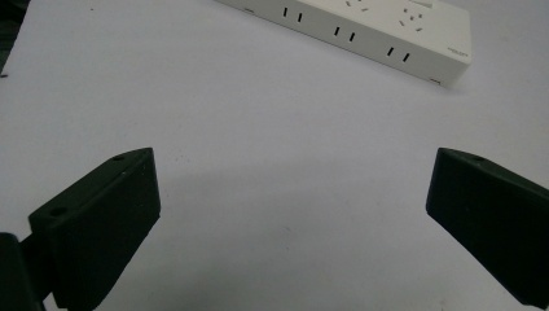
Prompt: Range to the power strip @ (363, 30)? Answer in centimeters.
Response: 20.9 centimeters

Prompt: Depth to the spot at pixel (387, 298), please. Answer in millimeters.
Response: 125 millimeters

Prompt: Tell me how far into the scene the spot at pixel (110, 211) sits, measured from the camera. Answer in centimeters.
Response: 6.8 centimeters

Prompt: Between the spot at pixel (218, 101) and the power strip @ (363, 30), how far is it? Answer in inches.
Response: 4.9 inches

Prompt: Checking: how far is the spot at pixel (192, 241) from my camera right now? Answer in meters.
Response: 0.126 meters

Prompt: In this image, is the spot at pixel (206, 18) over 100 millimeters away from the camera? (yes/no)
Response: yes

